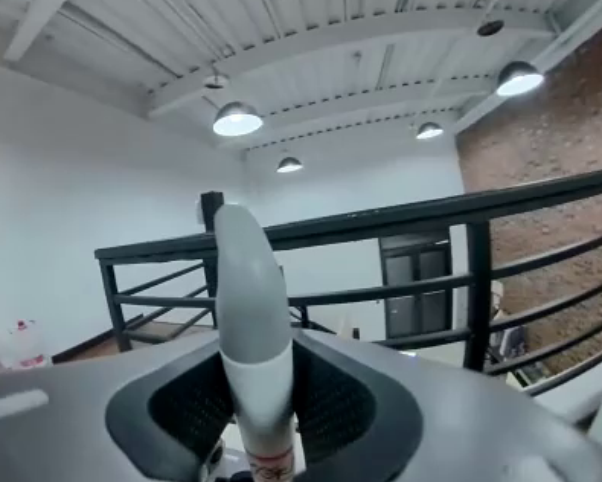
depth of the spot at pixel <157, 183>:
2789 millimetres.
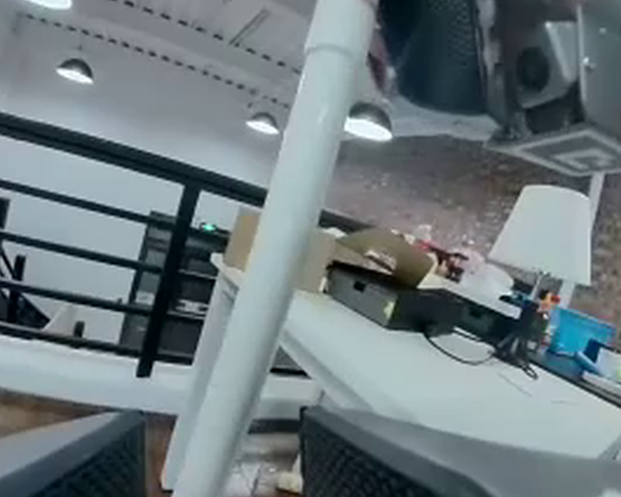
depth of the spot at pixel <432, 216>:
4204 millimetres.
